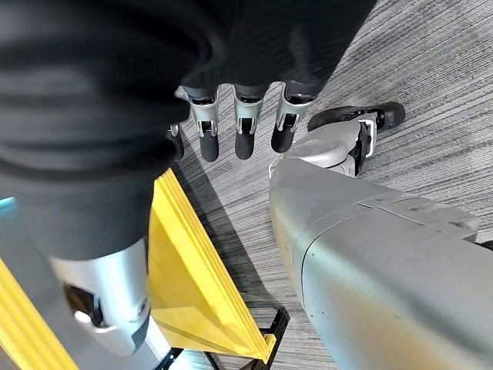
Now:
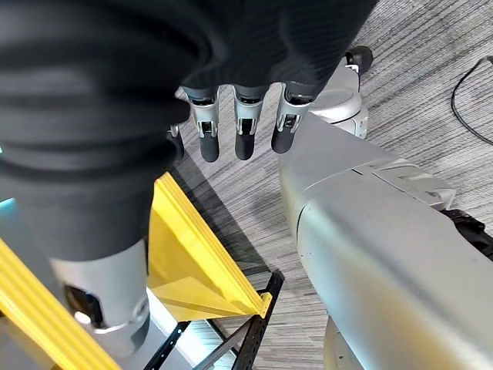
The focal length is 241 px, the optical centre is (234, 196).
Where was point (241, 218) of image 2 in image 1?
[253, 250]
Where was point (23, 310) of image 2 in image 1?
[26, 355]
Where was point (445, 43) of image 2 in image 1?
out of view
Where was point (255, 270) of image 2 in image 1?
[259, 304]
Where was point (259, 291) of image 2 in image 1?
[262, 330]
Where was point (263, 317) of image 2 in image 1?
[265, 362]
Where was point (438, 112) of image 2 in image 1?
[482, 183]
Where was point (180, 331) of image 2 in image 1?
[172, 357]
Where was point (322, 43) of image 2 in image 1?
on the gripper
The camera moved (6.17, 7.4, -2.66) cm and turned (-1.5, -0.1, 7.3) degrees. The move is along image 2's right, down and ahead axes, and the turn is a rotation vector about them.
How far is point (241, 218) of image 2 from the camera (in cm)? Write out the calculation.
Same point in image 1: (253, 250)
Lens distortion: small
Corrected for the turn = (253, 250) rotated by (1.5, 0.1, -7.3) degrees = (260, 241)
Parallax in y = 241 - 218 = 23 px
Pixels from centre = 241 - 196 = 45 px
Depth = (focal length × move down - pixels from centre × move ahead) / parallax = (241 × 7.4 - 45 × (-2.66)) / 23 = (1783.4 - (-119.7)) / 23 = 1903.1 / 23 = 82.7 cm
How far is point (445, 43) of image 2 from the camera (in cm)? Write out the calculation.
Same point in image 1: out of view, so can't triangulate
Depth ≈ 44.8 cm
